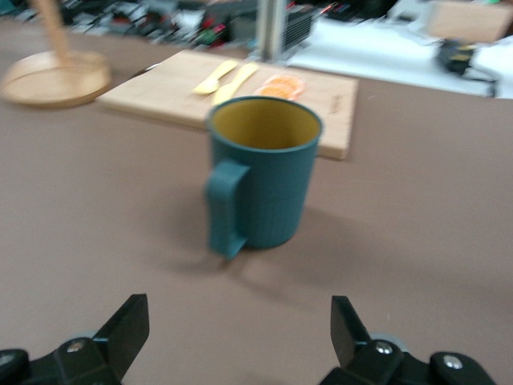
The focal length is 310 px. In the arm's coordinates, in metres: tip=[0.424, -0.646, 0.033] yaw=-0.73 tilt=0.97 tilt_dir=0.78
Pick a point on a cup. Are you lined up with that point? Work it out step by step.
Cup: pixel (262, 172)
Where the gripper would land if lowered straight down: (237, 348)
Error right in the picture ≈ 0.010 m
Error up in the picture ≈ 0.080 m
Picture right, in the arm's axes = (cos(yaw), sin(yaw)) = (cos(-0.73), sin(-0.73)) = (0.745, -0.667)
Picture up, in the arm's axes = (-sin(yaw), cos(yaw)) = (0.667, 0.745)
Move = error right × picture right + error up × picture up = 0.010 × (0.745, -0.667) + 0.080 × (0.667, 0.745) = (0.061, 0.053) m
Target = tip + move = (0.424, -0.646) + (0.061, 0.053) = (0.485, -0.593) m
Length of the move = √(0.061² + 0.053²) = 0.081 m
Lined up (within 0.02 m)? 0.081 ≥ 0.02, so no
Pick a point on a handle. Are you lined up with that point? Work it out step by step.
Handle: pixel (228, 207)
Where the gripper would land if lowered straight down: (237, 348)
Error right in the picture ≈ -0.010 m
Error up in the picture ≈ 0.064 m
Picture right, in the arm's axes = (cos(yaw), sin(yaw)) = (cos(-0.73), sin(-0.73)) = (0.745, -0.667)
Picture up, in the arm's axes = (-sin(yaw), cos(yaw)) = (0.667, 0.745)
Move = error right × picture right + error up × picture up = -0.010 × (0.745, -0.667) + 0.064 × (0.667, 0.745) = (0.035, 0.054) m
Target = tip + move = (0.424, -0.646) + (0.035, 0.054) = (0.459, -0.592) m
Length of the move = √(0.035² + 0.054²) = 0.064 m
Lined up (within 0.02 m)? 0.064 ≥ 0.02, so no
